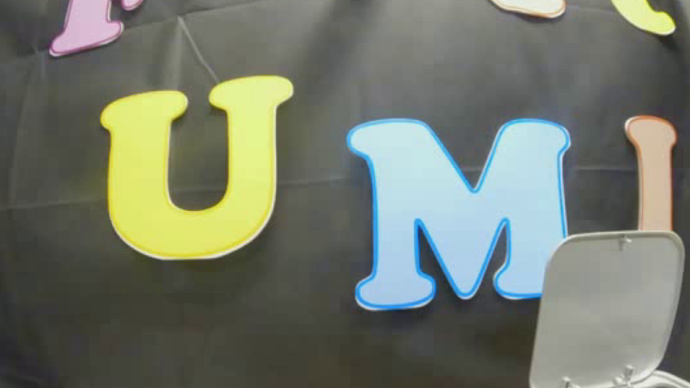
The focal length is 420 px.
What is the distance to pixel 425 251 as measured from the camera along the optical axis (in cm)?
62.4

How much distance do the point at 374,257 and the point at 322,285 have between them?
0.094 meters

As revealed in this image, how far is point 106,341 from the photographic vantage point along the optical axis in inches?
23.47

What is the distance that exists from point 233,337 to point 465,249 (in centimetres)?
39.5

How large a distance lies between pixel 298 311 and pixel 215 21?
1.972ft

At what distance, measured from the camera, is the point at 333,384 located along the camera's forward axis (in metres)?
0.598

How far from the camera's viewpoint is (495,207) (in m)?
0.605

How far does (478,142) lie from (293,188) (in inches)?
11.85

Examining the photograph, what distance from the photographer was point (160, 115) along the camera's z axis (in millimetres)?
647

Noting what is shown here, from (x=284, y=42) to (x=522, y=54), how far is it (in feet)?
1.323

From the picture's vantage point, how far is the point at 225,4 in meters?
0.693

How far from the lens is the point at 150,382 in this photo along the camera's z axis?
58.9 centimetres

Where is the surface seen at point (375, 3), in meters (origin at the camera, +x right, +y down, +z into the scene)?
(0.062, -0.393, 0.681)

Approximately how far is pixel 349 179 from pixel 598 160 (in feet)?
1.320

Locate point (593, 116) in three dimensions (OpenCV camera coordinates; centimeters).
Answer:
(40.2, -15.6, 58.3)

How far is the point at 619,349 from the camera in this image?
382 mm

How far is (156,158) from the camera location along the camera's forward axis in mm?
634

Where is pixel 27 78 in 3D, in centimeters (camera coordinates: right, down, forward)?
(-65.2, -31.2, 66.7)
